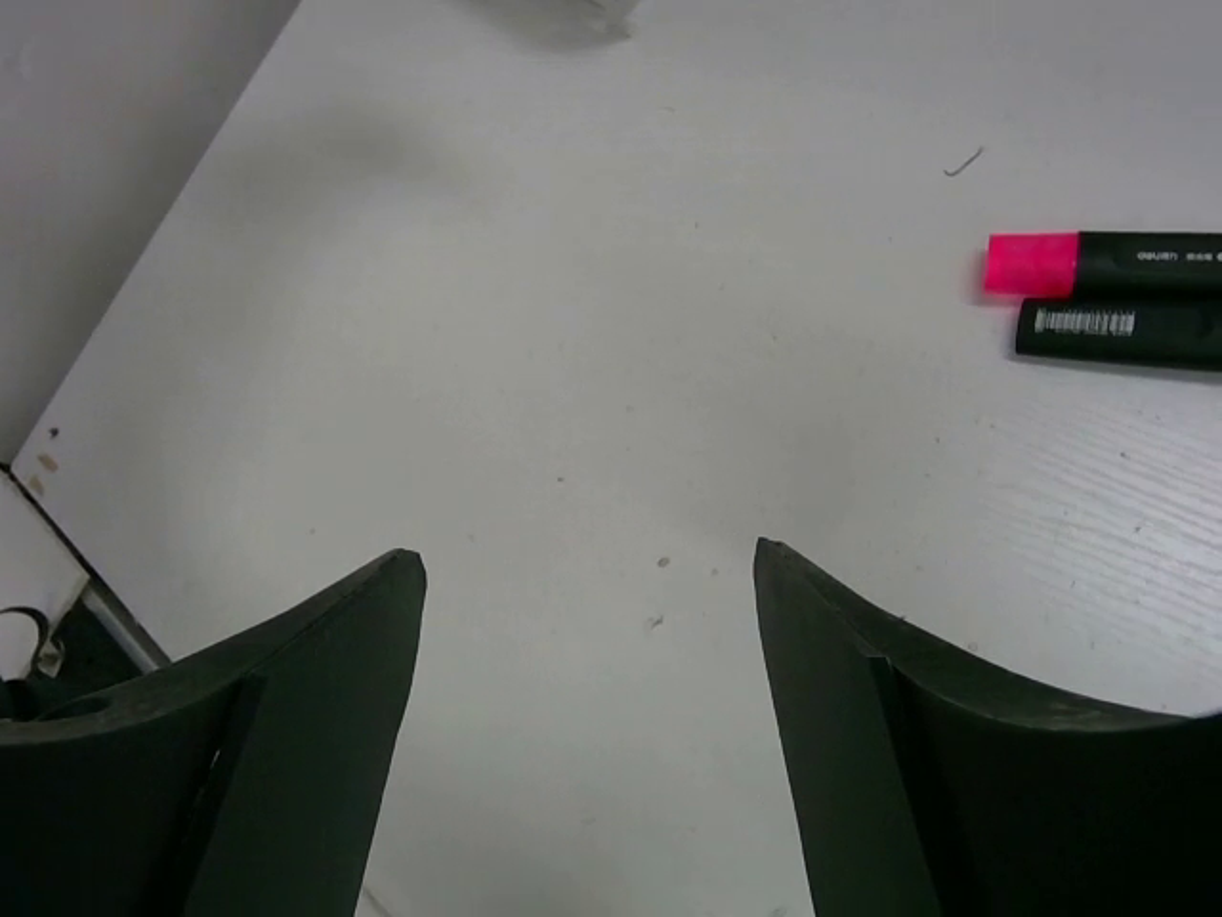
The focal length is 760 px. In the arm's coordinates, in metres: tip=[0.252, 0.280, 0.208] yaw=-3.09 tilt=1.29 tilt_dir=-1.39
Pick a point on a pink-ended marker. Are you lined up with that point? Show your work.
Pink-ended marker: pixel (1051, 266)
Where the gripper would land if lowered straight down: (793, 668)
Offset right in the picture ≈ 0.119 m
Offset up in the picture ≈ 0.140 m
Picture right, in the arm's axes = (cos(yaw), sin(yaw)) = (cos(-3.09), sin(-3.09)) = (-0.999, -0.052)
Picture up, in the arm's axes = (-sin(yaw), cos(yaw)) = (0.052, -0.999)
Move = offset right * picture right + offset up * picture up = 0.119 * (-0.999, -0.052) + 0.140 * (0.052, -0.999) = (-0.112, -0.146) m
Target = tip + move = (0.252, 0.280) + (-0.112, -0.146) = (0.140, 0.134) m
Length of the move = sqrt((-0.112)^2 + (-0.146)^2) = 0.184 m
Lined up (within 0.02 m)? 0.184 >= 0.02, so no
